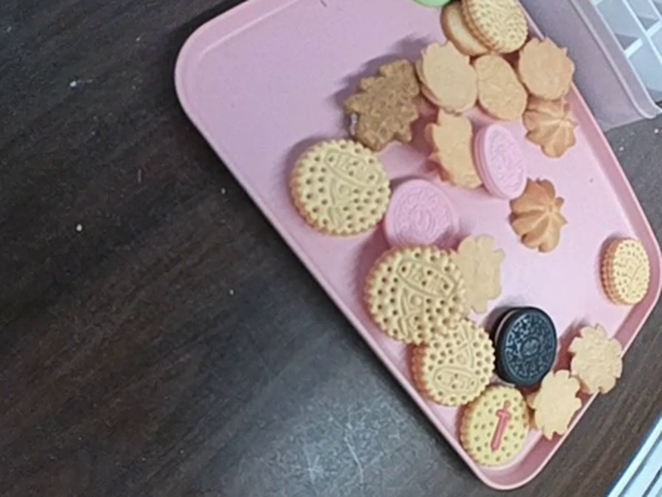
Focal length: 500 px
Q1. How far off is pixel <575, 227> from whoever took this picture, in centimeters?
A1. 29.8 centimeters

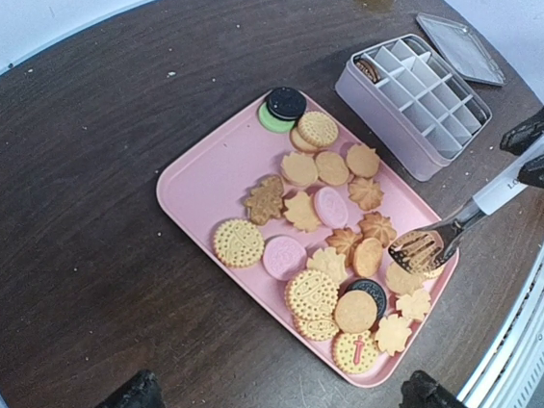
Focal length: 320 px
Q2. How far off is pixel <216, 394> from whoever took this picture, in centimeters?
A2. 25.5 centimeters

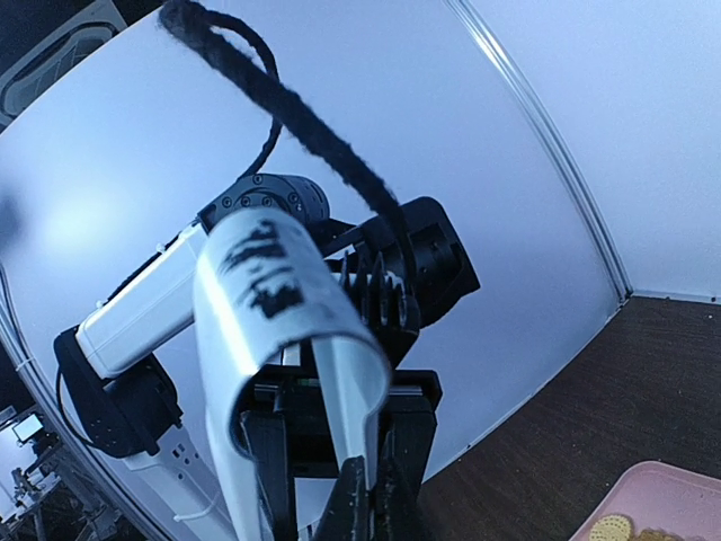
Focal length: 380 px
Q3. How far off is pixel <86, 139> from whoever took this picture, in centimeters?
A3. 49.3 centimeters

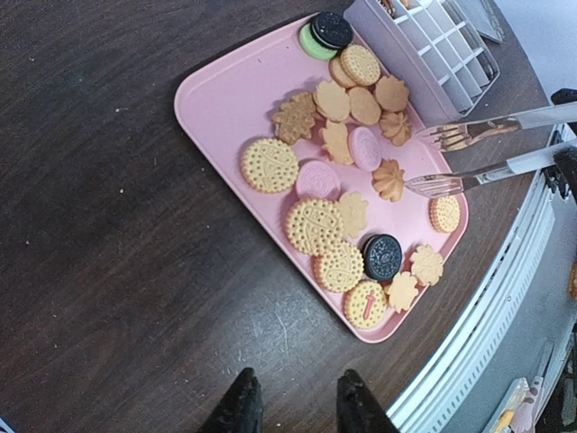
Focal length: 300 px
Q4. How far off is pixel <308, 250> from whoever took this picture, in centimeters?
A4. 25.0 centimeters

